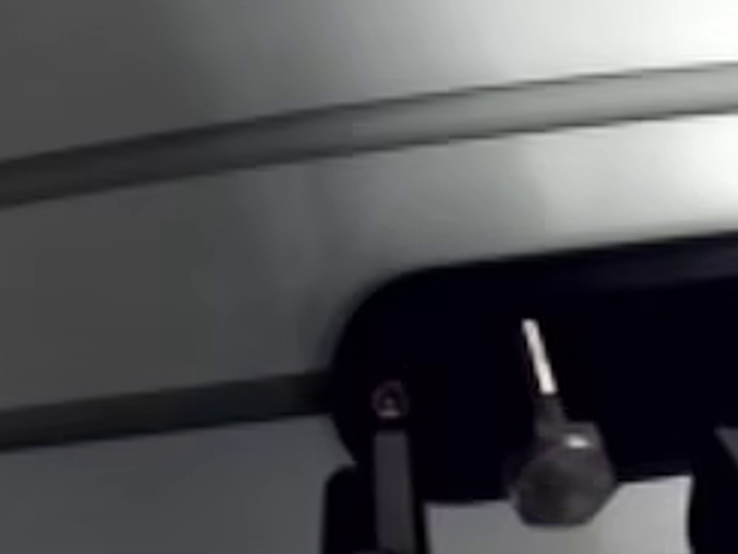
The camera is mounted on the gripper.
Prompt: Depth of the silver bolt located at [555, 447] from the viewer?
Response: ~0.171 meters

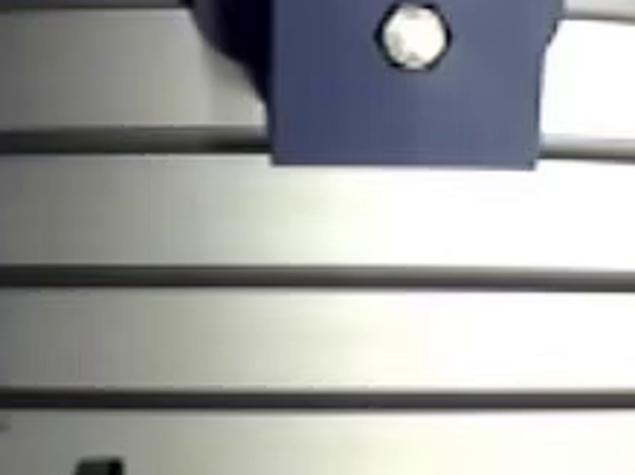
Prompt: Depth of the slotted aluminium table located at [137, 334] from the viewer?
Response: ~0.395 meters

